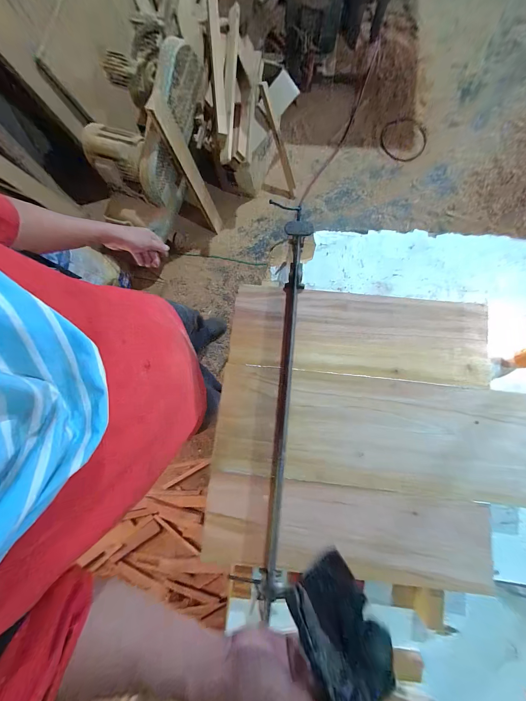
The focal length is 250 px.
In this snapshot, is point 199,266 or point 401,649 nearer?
point 401,649

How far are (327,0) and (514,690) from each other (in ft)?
8.98

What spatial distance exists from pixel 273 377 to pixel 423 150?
1.87 meters

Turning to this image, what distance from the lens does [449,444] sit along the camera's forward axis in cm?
54.9

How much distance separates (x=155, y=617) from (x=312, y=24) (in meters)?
2.48

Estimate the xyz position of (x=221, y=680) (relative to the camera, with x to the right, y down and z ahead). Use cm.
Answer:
(-4.0, 32.1, 24.0)

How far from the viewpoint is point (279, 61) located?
1303 millimetres

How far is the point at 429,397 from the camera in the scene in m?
0.56

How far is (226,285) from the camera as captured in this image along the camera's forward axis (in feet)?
5.00

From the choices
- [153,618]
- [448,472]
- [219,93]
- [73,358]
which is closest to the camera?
[73,358]

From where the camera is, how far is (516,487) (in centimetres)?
52.8

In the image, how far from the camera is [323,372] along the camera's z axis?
587 mm

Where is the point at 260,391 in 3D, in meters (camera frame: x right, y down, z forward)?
(-0.005, 0.098, 0.588)

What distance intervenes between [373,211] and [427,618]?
5.854 ft

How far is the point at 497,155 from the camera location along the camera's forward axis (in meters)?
1.51

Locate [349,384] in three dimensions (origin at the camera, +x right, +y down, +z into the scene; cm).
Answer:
(20.2, 7.9, 57.6)

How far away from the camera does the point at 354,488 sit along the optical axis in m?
0.54

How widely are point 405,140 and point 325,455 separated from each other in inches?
76.71

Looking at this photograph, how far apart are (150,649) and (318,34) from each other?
2393 millimetres

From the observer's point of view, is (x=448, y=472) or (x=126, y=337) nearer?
(x=126, y=337)

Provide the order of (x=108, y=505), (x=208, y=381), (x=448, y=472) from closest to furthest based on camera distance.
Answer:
(x=108, y=505) → (x=448, y=472) → (x=208, y=381)

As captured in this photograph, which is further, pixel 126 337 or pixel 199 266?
pixel 199 266

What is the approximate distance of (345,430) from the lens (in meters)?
0.56
